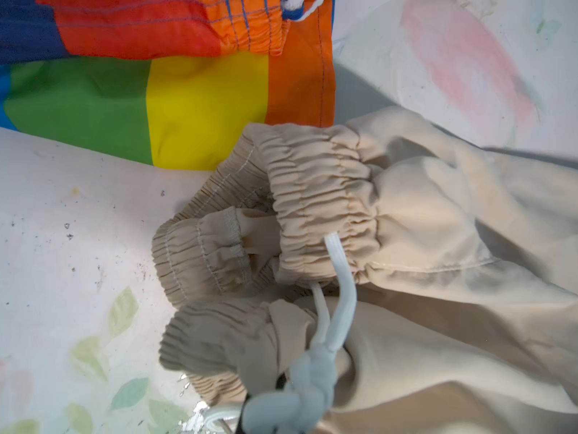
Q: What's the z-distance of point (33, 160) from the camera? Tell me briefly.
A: Roughly 13.4 centimeters from the viewpoint.
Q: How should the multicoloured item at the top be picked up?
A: Pinch a loose fold and lift gently
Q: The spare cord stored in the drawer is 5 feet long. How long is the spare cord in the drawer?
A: 5 feet
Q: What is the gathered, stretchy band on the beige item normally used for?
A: Keeping a garment snug when worn
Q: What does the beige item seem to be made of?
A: Woven fabric
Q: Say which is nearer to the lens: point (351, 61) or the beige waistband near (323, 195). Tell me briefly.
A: Pretty sure it's the beige waistband near (323, 195).
